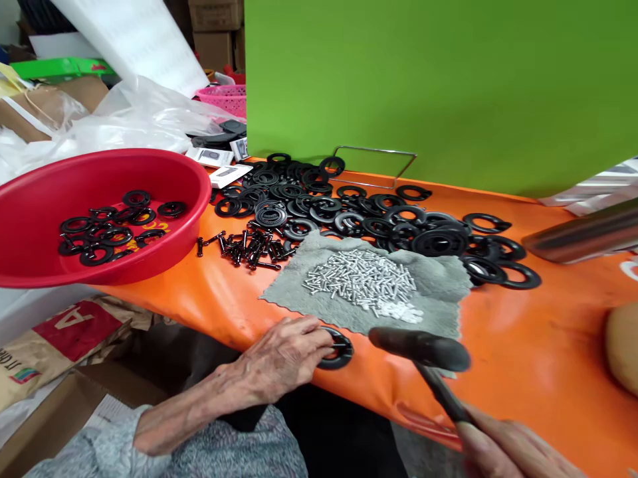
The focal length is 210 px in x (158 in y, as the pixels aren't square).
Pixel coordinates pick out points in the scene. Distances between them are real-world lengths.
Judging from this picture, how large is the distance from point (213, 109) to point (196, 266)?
61.2 centimetres

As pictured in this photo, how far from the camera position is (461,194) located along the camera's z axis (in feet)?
1.830

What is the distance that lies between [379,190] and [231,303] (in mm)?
436

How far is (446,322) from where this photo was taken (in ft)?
1.160

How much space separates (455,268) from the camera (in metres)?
0.390

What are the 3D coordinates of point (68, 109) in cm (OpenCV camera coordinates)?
(-51.3, -37.9, 27.7)

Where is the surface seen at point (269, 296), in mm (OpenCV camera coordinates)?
(-69, 112, 303)

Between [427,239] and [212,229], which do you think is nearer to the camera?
[212,229]

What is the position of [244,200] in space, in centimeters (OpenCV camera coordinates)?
(-14.1, -10.4, 39.7)

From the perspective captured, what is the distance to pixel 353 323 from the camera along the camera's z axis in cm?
31.6

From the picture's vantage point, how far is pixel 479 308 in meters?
0.384

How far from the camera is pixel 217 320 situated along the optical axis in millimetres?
256

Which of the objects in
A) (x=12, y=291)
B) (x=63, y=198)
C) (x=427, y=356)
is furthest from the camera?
(x=12, y=291)

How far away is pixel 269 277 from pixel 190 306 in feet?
0.436

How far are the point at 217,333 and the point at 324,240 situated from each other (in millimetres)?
241

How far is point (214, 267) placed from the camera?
304 millimetres

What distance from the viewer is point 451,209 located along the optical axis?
529 mm

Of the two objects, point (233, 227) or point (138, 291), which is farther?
point (233, 227)

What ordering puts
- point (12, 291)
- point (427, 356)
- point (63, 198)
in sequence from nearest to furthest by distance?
point (427, 356), point (63, 198), point (12, 291)

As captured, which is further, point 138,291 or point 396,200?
point 396,200

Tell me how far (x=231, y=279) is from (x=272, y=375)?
0.162 meters

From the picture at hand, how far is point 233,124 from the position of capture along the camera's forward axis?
52.1 centimetres

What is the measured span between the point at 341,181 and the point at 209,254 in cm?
36.7
